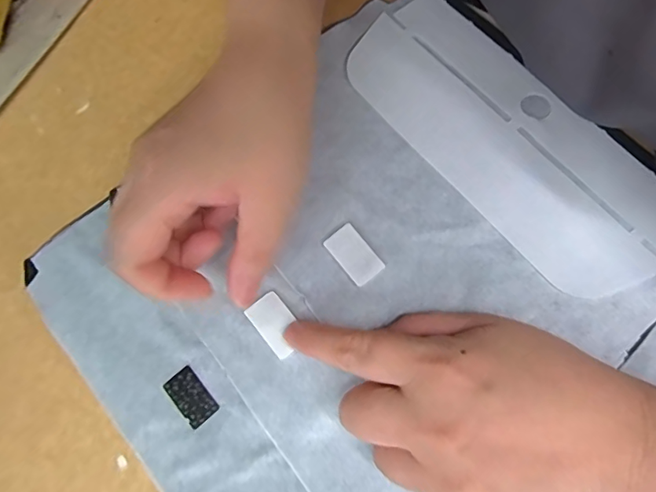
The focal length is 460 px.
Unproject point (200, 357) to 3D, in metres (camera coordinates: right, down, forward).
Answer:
(-0.066, 0.059, 0.252)

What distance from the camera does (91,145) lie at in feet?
0.990

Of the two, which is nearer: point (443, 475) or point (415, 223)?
point (443, 475)

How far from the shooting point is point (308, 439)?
231 millimetres

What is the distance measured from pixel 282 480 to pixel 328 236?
12.4 cm

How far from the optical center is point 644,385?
0.578 ft

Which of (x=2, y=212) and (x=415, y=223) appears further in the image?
(x=2, y=212)

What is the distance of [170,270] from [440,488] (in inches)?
5.86

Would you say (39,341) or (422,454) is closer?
(422,454)

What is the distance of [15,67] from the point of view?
320mm

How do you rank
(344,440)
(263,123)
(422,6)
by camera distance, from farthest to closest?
(422,6) → (344,440) → (263,123)

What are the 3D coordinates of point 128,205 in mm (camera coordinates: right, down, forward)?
(-80, -17, 201)

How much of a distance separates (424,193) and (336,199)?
1.95 inches

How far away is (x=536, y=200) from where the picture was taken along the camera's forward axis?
24.2cm

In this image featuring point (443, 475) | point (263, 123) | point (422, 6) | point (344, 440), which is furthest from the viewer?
point (422, 6)

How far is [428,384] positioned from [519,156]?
14.6 cm

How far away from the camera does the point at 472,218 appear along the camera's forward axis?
24.6cm

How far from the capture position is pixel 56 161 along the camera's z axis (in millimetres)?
303

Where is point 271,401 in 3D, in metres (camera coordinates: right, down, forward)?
(-0.027, 0.079, 0.238)

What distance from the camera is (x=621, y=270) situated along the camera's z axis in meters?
0.223

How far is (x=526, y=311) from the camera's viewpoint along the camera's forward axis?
8.95 inches

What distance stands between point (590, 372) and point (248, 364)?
0.164 meters

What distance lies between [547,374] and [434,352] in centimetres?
4.6
